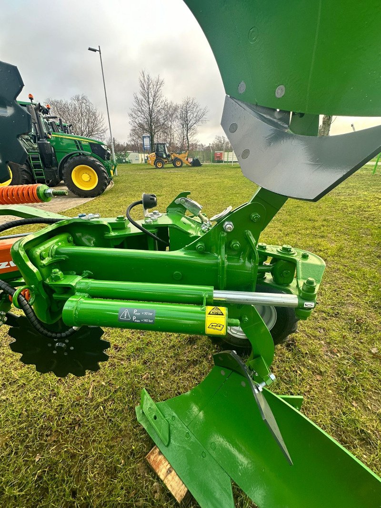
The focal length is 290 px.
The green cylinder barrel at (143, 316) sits 112 centimetres from the camera.
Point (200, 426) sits 159 centimetres from the camera.
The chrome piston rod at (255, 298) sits 125 centimetres from the camera.
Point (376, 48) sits 101 centimetres from the camera.
